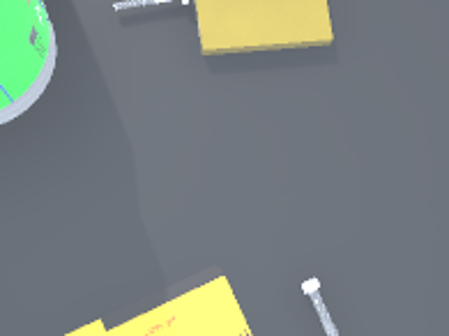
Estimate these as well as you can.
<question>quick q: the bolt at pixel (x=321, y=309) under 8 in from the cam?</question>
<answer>no</answer>
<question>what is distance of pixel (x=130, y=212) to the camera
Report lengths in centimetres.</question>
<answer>26.2 cm</answer>
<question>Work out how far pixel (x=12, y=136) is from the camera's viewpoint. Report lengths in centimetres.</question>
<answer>26.4 cm</answer>
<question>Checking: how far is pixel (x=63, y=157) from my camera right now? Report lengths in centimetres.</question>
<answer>26.4 cm</answer>
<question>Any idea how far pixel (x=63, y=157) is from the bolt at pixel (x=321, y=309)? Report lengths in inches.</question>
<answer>4.2 in</answer>
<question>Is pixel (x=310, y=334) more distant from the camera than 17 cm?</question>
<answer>yes</answer>
